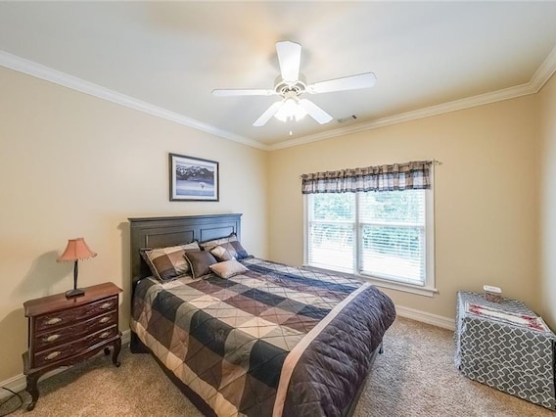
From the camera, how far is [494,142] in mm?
2572

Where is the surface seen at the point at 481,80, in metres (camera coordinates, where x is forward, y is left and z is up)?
(2.31, -1.94, 1.23)

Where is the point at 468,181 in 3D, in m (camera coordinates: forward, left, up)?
(2.71, -2.14, 0.30)

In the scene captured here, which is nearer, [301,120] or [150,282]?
[150,282]

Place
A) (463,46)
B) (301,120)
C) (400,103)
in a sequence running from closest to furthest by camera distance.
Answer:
(463,46)
(400,103)
(301,120)

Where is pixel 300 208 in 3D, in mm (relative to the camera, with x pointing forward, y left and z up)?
(4009, -365, 7)

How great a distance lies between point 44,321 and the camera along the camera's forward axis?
159 centimetres

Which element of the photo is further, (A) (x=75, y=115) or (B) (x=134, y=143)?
(B) (x=134, y=143)

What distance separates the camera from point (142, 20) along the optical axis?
57.0 inches

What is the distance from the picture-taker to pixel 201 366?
4.85 feet

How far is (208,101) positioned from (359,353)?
2.74 m

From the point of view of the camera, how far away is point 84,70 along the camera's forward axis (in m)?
1.94

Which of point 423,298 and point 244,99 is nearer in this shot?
point 244,99

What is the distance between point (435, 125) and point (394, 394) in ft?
9.34

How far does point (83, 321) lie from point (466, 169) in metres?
4.08

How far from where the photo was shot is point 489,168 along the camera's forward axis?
2598 mm

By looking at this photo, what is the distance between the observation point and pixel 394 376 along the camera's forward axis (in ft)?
6.59

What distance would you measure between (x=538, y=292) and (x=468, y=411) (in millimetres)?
1497

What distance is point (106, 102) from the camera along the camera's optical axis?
2.28 meters

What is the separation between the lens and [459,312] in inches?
91.5

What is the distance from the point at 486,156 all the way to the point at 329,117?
1845 mm

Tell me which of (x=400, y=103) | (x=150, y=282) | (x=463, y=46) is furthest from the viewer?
(x=400, y=103)

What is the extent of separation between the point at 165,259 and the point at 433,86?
3.30 metres
